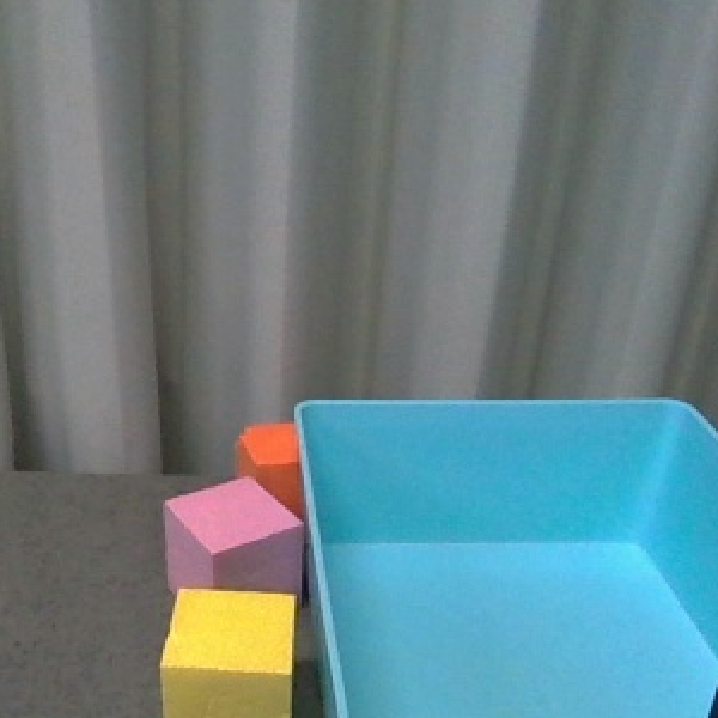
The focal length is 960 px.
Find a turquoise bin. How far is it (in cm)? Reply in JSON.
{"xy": [544, 573], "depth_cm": 60.0}
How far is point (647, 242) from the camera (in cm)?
63.2
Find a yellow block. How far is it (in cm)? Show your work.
Position in the image: (226, 666)
Edge pixels: (160, 676), (290, 681)
Span in pixels = sqrt((290 - 160)**2 + (681 - 676)**2) = 130 px
True span ~ 5.9 cm
Depth = focal length * true span / span in pixels = 960 * 5.9 / 130 = 43.6 cm
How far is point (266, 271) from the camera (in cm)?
65.7
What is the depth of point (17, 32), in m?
0.590
